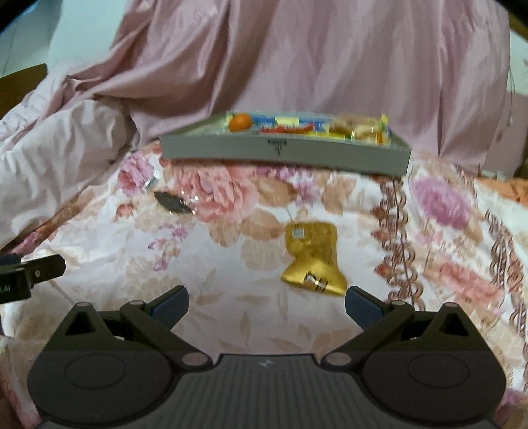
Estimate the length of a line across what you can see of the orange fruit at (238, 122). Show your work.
Actual size: about 3.3 cm
Endpoints: (228, 125), (251, 119)
Size in pixels = sqrt((251 - 228)^2 + (125 - 119)^2) = 24 px
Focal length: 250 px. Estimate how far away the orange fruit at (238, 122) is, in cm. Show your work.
Depth = focal length * actual size / size in pixels = 250 * 3.3 / 24 = 34.4 cm
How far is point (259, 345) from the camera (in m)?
0.18
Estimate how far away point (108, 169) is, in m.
0.43
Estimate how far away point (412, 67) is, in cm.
41.6
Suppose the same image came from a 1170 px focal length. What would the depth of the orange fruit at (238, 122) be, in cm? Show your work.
Depth = focal length * actual size / size in pixels = 1170 * 3.3 / 24 = 160.9 cm
